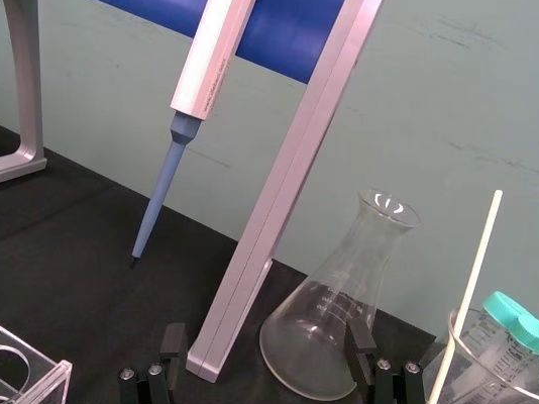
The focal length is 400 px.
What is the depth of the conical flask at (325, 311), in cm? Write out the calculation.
Physical size ≈ 15.4 cm
Opposite edges: (295, 392), (371, 191)
Apparent size = sqrt((371 - 295)^2 + (392 - 191)^2) = 215 px
Depth = focal length * physical size / apparent size = 400 * 15.4 / 215 = 28.7 cm
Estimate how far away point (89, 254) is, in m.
0.350
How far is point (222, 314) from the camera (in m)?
0.264
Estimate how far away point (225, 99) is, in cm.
67.3
